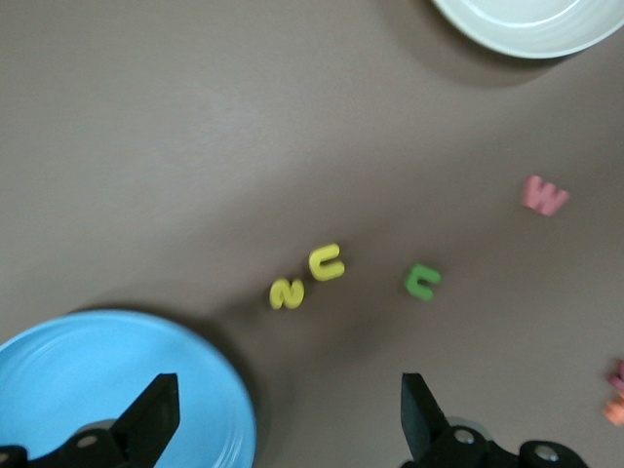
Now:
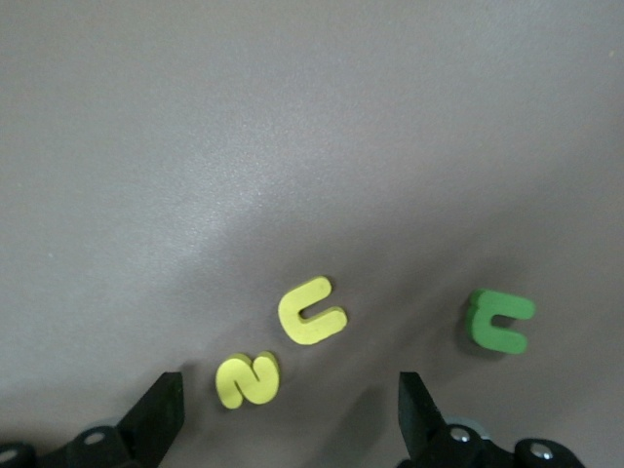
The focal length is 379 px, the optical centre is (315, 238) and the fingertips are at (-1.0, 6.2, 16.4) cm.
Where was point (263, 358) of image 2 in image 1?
[296, 283]
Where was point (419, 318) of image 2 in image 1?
[382, 273]
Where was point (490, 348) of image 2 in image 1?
[415, 296]
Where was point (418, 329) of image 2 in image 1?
[380, 279]
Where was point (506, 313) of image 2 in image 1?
[426, 278]
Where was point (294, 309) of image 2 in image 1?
[318, 261]
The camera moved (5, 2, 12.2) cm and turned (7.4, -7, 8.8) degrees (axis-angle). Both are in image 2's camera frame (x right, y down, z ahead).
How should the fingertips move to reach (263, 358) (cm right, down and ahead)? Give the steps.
Match in image 1: (296, 283)
Lens distortion: small
With the camera's turn undone = (296, 283) rotated by (-7.4, 7, -8.8) degrees = (353, 333)
Shift in x = 353 − 263 = 90 px
Pixels from centre = 353 − 315 = 38 px
Depth = (focal length × move right − pixels from centre × move ahead) ÷ shift = (379 × 5 − 38 × 12.2) ÷ 90 = (1895 − 463.6) ÷ 90 = 1431.4 ÷ 90 = 15.9 cm
Right of the camera = (x − centre x) × depth ÷ focal length = (263 − 315) × 15.9 ÷ 379 = -2.2 cm
Down from the camera = (y − centre y) × depth ÷ focal length = (358 − 238) × 15.9 ÷ 379 = 5.0 cm
From the fingertips = (right, down, depth) − fingertips = (-2.2, 5.0, 15.9) − (-1.0, 6.2, 16.4) = (-1.2, -1.2, -0.5) cm
Between the fingers? maybe
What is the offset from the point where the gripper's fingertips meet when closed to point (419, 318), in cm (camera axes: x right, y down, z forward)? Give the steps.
Match in image 1: (382, 273)
Lens distortion: small
With the camera's turn undone = (382, 273) rotated by (-7.4, 7, -8.8) degrees = (441, 310)
Shift in x = 441 − 419 = 22 px
Pixels from centre = 441 − 315 = 126 px
Depth = (focal length × move right − pixels from centre × move ahead) ÷ shift = (379 × 5 − 126 × 12.2) ÷ 22 = (1895 − 1537.2) ÷ 22 = 357.8 ÷ 22 = 16.3 cm
Right of the camera = (x − centre x) × depth ÷ focal length = (419 − 315) × 16.3 ÷ 379 = 4.5 cm
Down from the camera = (y − centre y) × depth ÷ focal length = (318 − 238) × 16.3 ÷ 379 = 3.4 cm
From the fingertips = (right, down, depth) − fingertips = (4.5, 3.4, 16.3) − (-1.0, 6.2, 16.4) = (5.5, -2.8, -0.1) cm
Between the fingers? no
